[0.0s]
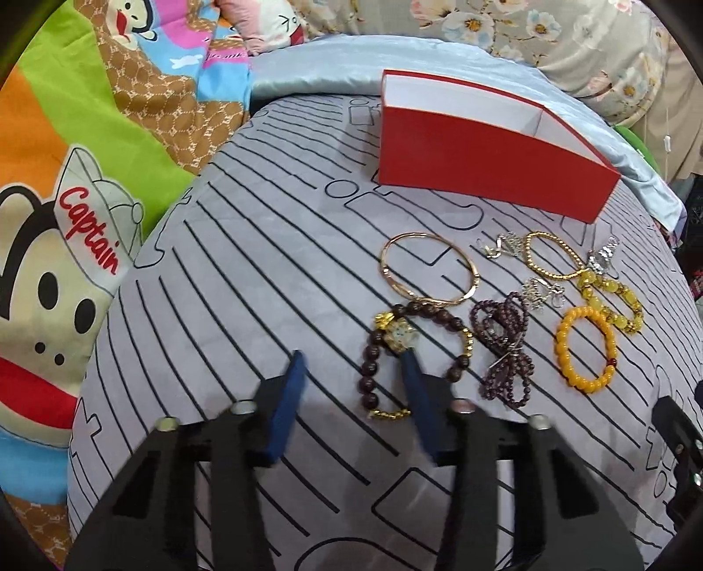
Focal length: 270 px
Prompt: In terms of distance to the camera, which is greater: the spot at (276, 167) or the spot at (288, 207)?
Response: The spot at (276, 167).

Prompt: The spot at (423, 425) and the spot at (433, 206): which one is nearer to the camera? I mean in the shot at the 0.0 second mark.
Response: The spot at (423, 425).

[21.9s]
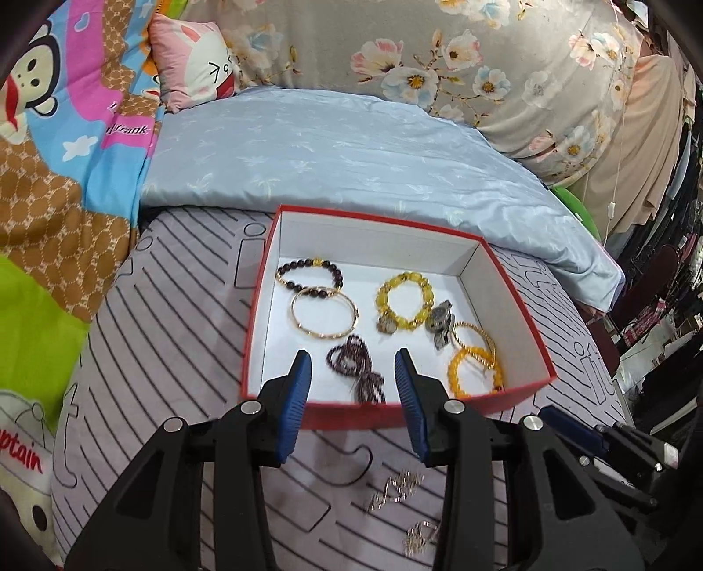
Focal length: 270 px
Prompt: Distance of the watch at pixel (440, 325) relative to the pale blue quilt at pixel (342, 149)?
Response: Approximately 37.1cm.

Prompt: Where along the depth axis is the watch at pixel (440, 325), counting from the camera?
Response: Approximately 25.2cm.

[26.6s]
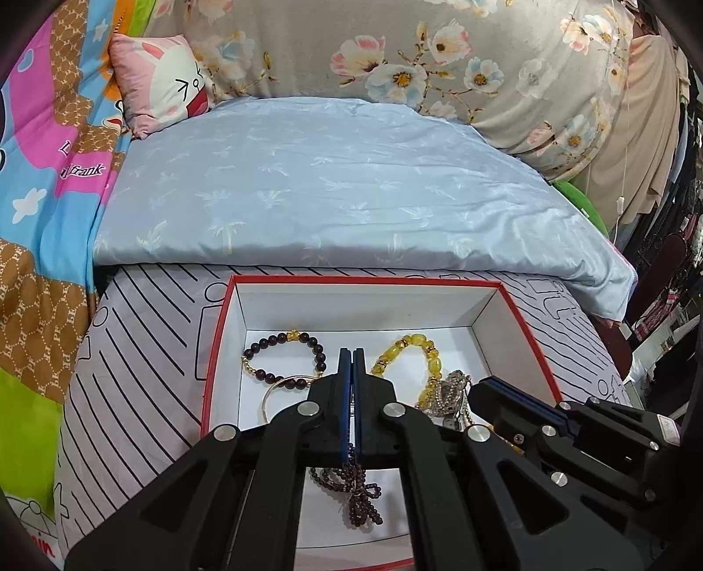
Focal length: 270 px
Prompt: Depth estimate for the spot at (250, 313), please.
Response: Approximately 20.7cm.

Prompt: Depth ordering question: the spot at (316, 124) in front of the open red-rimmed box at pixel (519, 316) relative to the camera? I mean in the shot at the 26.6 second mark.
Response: No.

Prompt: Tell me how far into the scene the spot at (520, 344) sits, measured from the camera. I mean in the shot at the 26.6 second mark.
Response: Approximately 19.2cm.

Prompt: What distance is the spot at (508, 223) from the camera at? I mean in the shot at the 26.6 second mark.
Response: Approximately 39.2cm.

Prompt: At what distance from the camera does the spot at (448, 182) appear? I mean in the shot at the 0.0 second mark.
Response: Approximately 19.4cm.

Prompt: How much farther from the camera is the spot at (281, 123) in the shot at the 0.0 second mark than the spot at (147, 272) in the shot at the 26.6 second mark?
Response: 4.6cm.

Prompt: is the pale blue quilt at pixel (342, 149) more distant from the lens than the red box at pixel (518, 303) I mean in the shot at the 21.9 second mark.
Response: Yes.

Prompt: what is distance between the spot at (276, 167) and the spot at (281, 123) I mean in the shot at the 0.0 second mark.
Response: Approximately 12.0cm.

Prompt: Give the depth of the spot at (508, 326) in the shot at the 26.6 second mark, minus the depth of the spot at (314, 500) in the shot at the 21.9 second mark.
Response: 7.3cm.

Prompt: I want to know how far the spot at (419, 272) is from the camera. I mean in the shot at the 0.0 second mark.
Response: Approximately 15.7cm.

